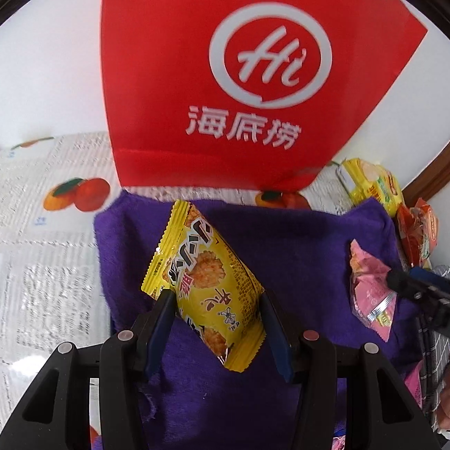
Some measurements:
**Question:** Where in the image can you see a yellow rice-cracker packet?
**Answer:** (208, 283)

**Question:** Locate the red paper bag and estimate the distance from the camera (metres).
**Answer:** (239, 86), 0.117 m

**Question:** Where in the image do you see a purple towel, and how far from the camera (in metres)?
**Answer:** (297, 242), 0.207 m

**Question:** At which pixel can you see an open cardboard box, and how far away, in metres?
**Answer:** I don't see the open cardboard box anywhere in the frame.

